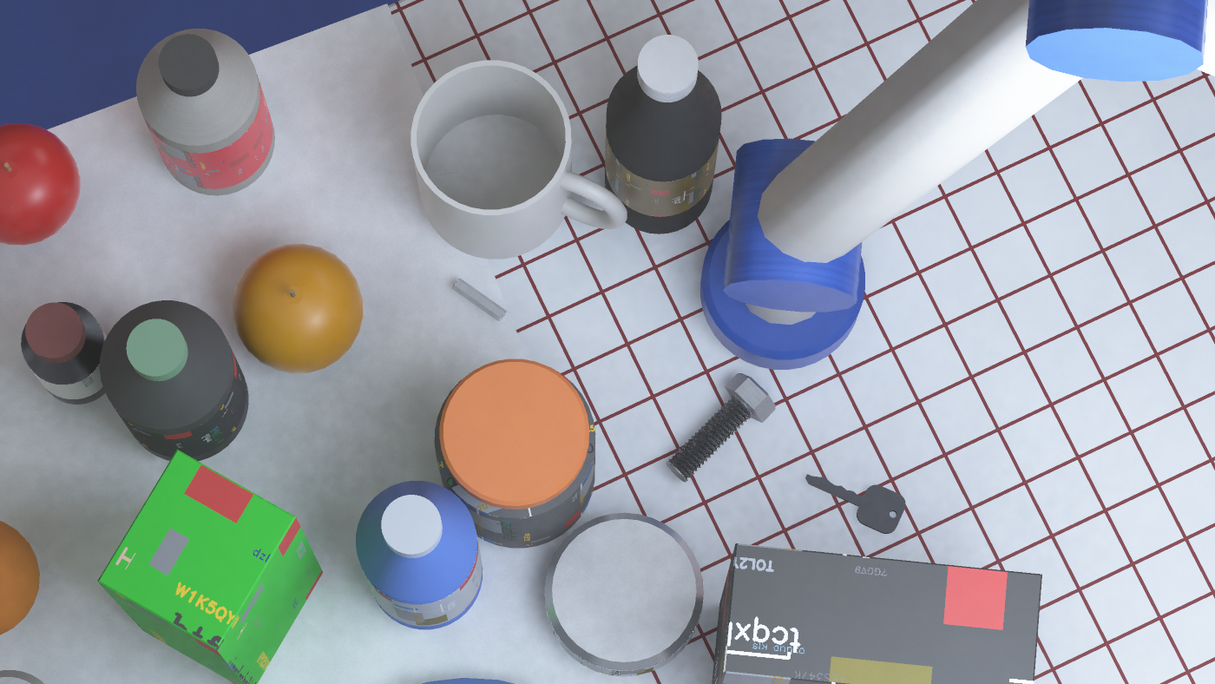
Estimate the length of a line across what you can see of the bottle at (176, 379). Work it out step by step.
Actual size ~ 6.7 cm
Opposite edges: (116, 410), (232, 352)
Size in pixels = sqrt((232 - 116)**2 + (410 - 352)**2) = 130 px
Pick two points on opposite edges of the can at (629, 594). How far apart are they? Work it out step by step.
Actual size ~ 8.5 cm
Opposite edges: (545, 600), (703, 589)
Size in pixels = sqrt((703 - 545)**2 + (600 - 589)**2) = 158 px
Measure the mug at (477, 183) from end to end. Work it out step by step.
Actual size ~ 9.3 cm
Opposite edges: (425, 214), (570, 128)
Size in pixels = sqrt((570 - 425)**2 + (214 - 128)**2) = 169 px
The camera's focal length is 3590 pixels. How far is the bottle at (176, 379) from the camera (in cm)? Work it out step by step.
Distance = focal length * actual size / size in pixels = 3590 * 6.7 / 130 = 185.0 cm
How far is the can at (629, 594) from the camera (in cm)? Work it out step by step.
Distance = focal length * actual size / size in pixels = 3590 * 8.5 / 158 = 193.1 cm
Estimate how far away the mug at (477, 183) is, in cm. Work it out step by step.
Distance = focal length * actual size / size in pixels = 3590 * 9.3 / 169 = 197.6 cm
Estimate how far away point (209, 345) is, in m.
1.865
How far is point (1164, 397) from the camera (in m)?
1.976
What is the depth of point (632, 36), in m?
2.017
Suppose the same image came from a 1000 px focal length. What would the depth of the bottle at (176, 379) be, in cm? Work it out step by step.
Distance = focal length * actual size / size in pixels = 1000 * 6.7 / 130 = 51.5 cm
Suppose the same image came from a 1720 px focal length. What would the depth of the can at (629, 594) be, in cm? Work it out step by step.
Distance = focal length * actual size / size in pixels = 1720 * 8.5 / 158 = 92.5 cm
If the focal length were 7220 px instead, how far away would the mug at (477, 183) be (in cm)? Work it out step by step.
Distance = focal length * actual size / size in pixels = 7220 * 9.3 / 169 = 397.3 cm
